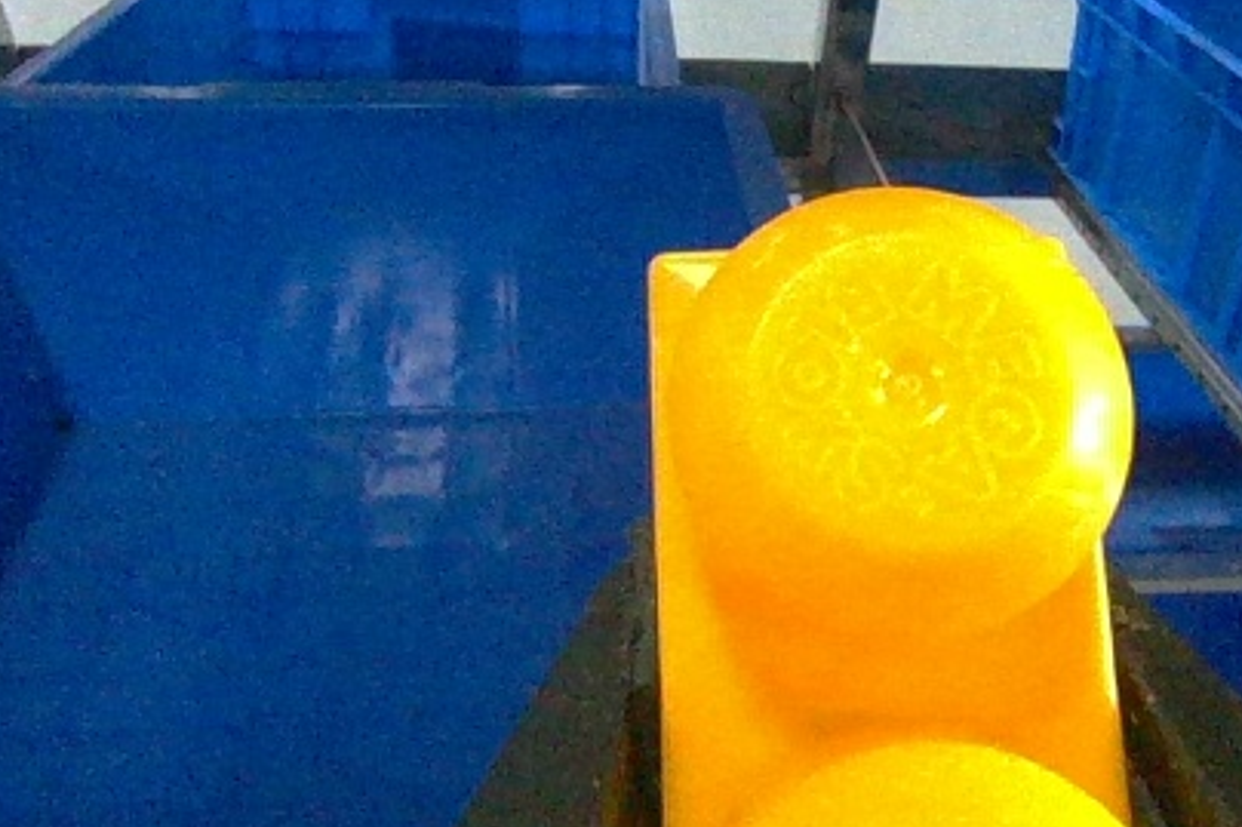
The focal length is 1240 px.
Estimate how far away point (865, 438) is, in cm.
6.6
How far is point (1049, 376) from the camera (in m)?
0.069
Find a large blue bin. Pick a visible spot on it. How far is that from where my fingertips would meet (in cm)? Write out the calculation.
Where the fingertips would meet: at (848, 608), depth ~ 10.0 cm
Large blue bin: at (262, 4), depth ~ 93.7 cm
Ahead = object depth - fingertip depth = 93.7 - 10.0 = 83.7 cm
Right of the fingertips ~ -37.0 cm
Down from the fingertips ~ -26.8 cm
Distance = sqrt(ahead**2 + right**2 + down**2) = sqrt(83.7**2 + (-37.0)**2 + (-26.8)**2) = 95.4 cm
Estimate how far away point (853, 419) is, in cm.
6.7
